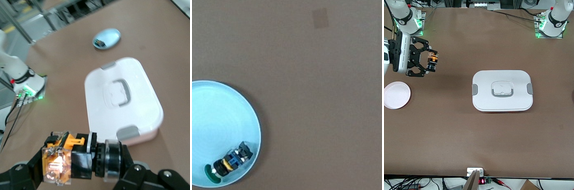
Depth reading at the light blue plate near column 193, row 122? [centimetres] Answer in JSON.
=> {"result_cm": 56.0}
Does the green cap near column 210, row 173 sit beyond the 42 cm mark from the camera? Answer in JSON.
=> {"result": true}
Compute the depth of point column 262, row 18 in camera coordinates. [centimetres] Answer in JSON.
=> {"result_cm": 53.8}
